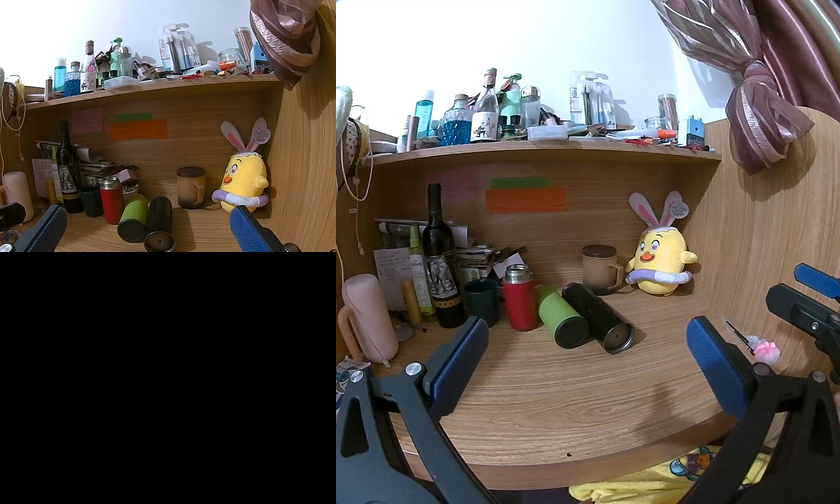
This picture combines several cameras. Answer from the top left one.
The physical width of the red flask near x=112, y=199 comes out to 58 millimeters.
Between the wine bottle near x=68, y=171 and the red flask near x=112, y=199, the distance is 173 millimeters.
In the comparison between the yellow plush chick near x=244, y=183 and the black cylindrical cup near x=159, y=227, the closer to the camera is the black cylindrical cup.
